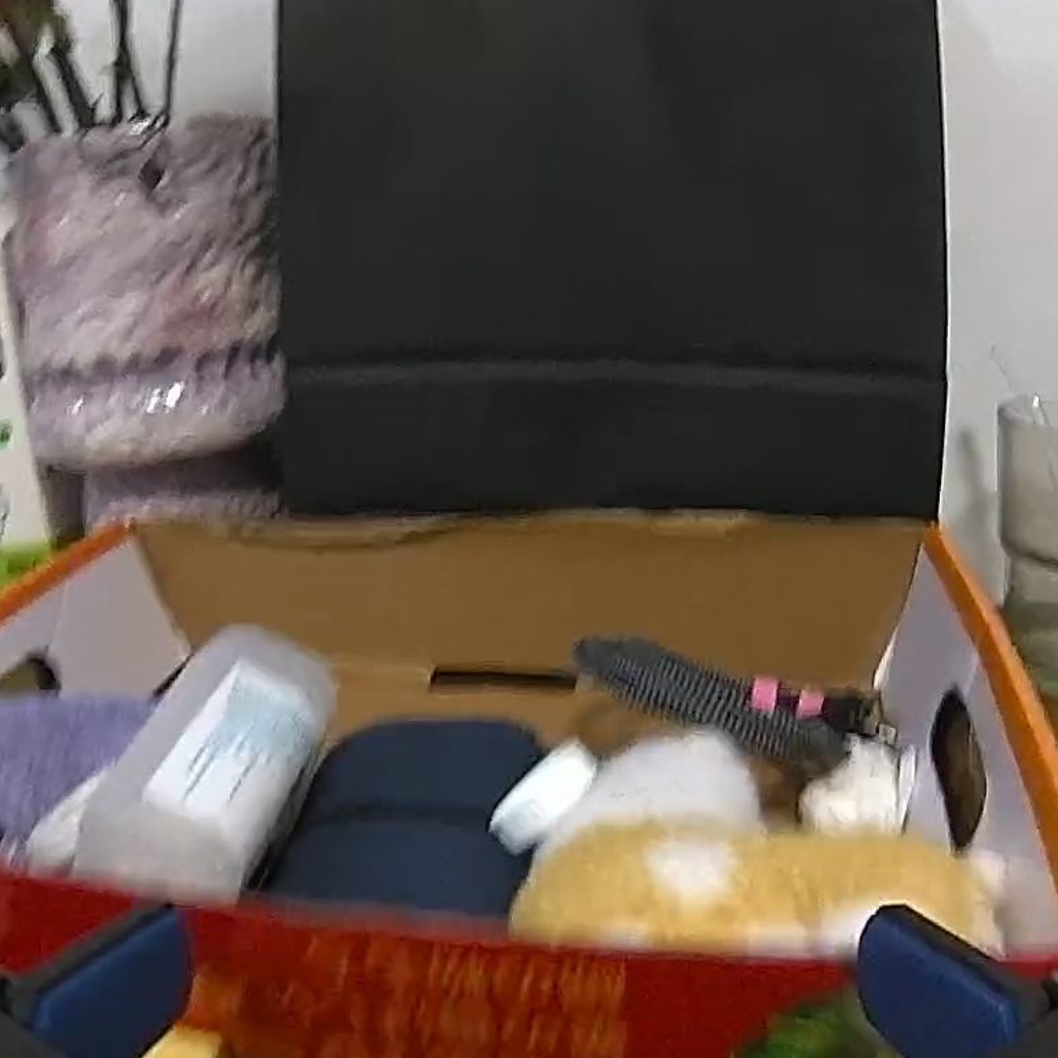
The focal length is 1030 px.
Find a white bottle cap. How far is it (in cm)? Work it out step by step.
Location: (562, 779)
Edge pixels: (500, 841), (589, 752)
Apparent span = sqrt((589 - 500)**2 + (841 - 752)**2) = 126 px
Physical span ~ 3.2 cm
Distance = focal length * physical span / apparent span = 1030 * 3.2 / 126 = 26.2 cm
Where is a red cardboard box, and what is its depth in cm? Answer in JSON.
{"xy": [401, 1014], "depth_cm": 18.6}
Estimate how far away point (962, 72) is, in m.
0.377
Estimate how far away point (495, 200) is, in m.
0.353
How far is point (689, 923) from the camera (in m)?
0.187
